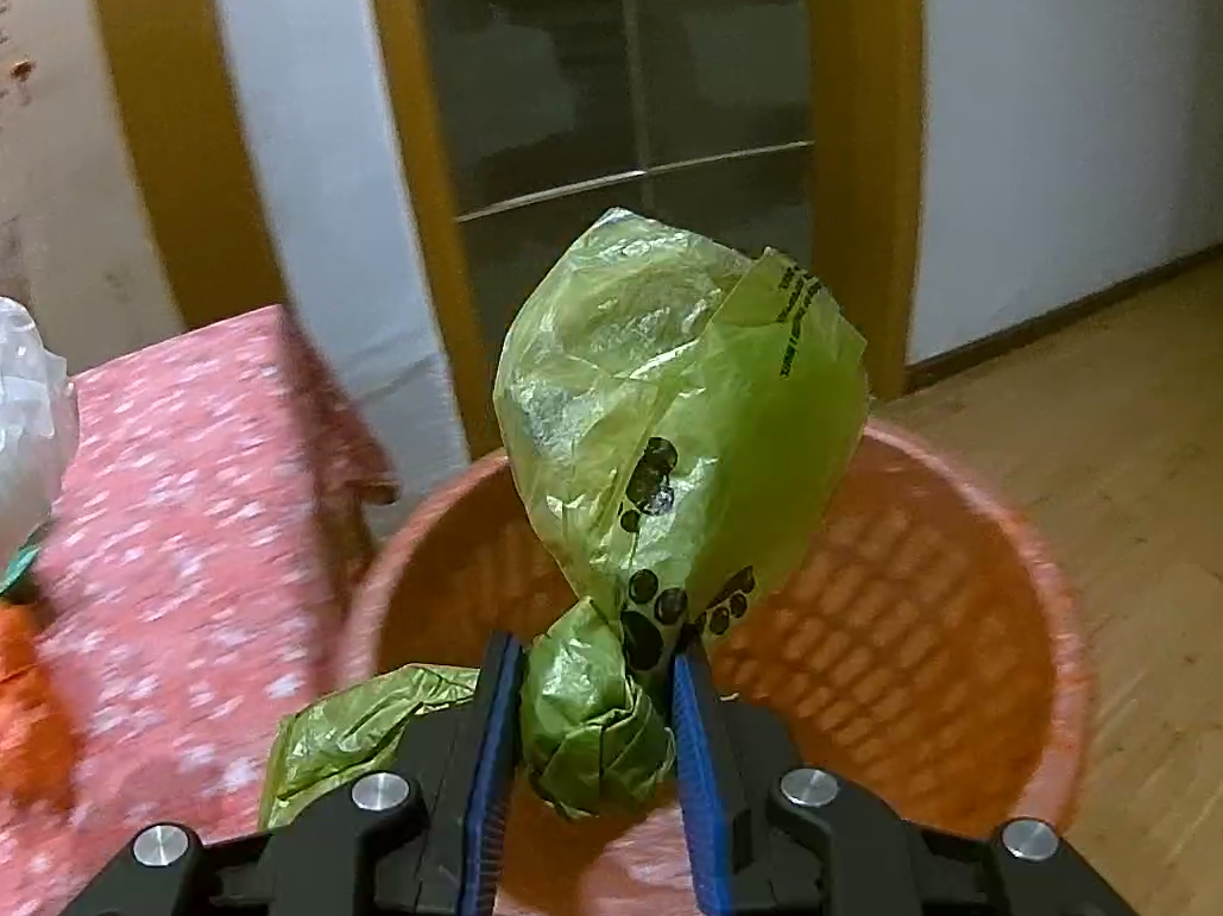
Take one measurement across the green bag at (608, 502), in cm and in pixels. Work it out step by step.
True size ~ 5.2 cm
Edges: (509, 454), (776, 583)
Size in the image = sqrt((776 - 509)**2 + (583 - 454)**2) = 297 px
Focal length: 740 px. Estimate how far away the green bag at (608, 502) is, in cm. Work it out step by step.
Depth = focal length * true size / size in the image = 740 * 5.2 / 297 = 13.0 cm
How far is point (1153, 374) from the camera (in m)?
1.69
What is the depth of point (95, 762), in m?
0.20
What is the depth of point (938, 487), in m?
0.31
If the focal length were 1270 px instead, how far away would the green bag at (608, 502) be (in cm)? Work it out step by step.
Depth = focal length * true size / size in the image = 1270 * 5.2 / 297 = 22.2 cm
